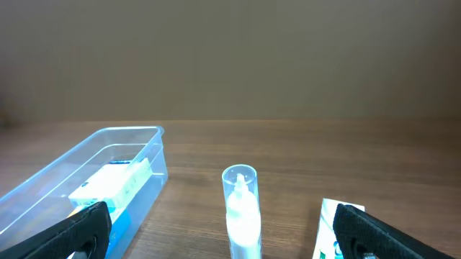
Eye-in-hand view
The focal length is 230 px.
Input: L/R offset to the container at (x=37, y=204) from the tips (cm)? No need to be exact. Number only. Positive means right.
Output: -25
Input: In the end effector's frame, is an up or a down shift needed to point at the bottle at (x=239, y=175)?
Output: down
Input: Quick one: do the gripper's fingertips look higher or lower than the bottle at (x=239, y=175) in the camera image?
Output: lower
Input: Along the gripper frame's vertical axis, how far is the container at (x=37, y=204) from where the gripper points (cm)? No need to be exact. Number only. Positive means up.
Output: -15
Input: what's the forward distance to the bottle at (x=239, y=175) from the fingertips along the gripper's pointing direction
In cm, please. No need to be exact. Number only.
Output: 9
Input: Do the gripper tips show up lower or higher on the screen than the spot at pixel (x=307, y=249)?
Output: higher
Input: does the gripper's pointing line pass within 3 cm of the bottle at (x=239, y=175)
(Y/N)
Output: N
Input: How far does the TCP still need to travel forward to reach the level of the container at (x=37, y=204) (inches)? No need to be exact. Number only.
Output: 6
